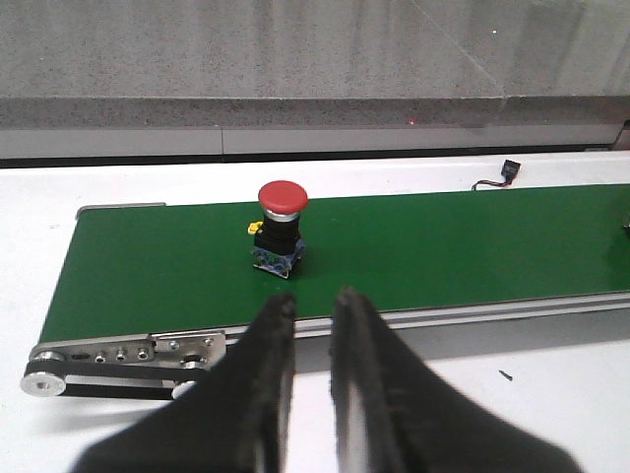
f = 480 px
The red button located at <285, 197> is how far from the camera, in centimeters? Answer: 37.7
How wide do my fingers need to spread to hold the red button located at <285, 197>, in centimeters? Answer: 3.8
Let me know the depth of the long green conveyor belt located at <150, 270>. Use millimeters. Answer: 400
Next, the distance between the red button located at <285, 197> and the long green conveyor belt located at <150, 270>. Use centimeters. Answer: 13.0
